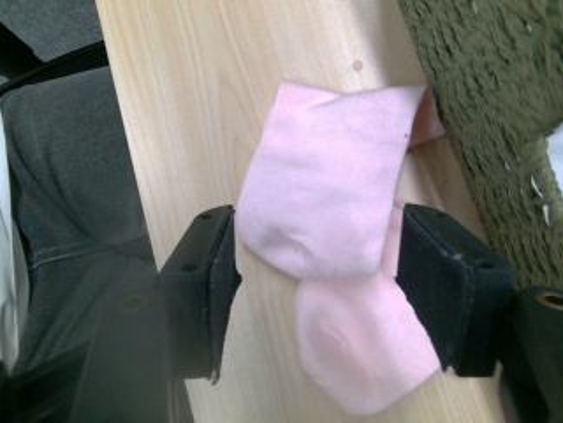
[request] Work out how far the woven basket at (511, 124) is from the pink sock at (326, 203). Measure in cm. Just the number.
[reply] 8.2
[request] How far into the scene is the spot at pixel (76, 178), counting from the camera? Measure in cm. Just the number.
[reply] 33.6
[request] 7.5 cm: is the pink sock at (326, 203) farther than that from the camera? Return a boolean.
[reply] true
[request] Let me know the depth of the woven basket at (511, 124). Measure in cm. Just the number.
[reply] 13.7
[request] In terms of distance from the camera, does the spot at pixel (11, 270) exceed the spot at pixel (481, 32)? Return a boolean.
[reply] true
